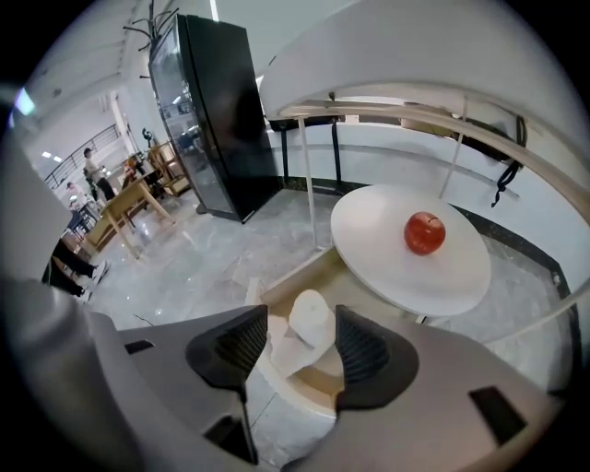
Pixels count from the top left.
Comparing how far the worktop at <388, 268> and the open drawer at <293, 272> are from the camera, the farther is the open drawer.
The vector from the spot at pixel <247, 262> to the open drawer at <293, 272> has a length of 0.342 m.
The spot at pixel <177, 201> lies at roughly 1.459 m from the camera.
Seen from the camera, the apple at <425, 232> lies at a depth of 0.207 m.
